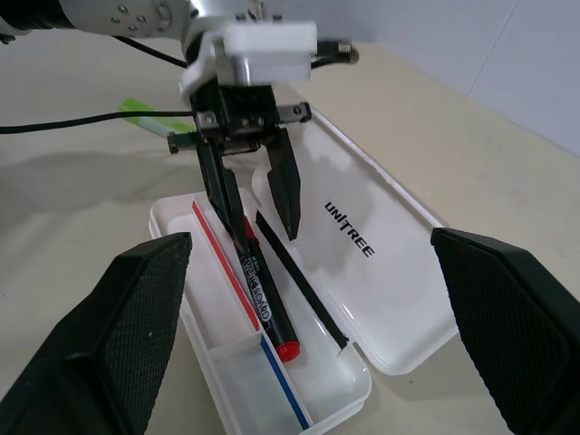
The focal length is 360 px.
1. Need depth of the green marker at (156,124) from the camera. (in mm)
Somewhere near 392 millimetres.
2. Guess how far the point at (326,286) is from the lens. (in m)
The camera is 0.269 metres from the point at (326,286).
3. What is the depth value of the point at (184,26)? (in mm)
The depth is 220 millimetres.
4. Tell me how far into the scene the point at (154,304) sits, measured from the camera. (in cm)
Close to 7.5 centimetres.
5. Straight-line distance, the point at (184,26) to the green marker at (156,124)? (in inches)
I get 7.5 inches.
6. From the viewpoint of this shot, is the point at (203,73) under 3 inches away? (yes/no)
No
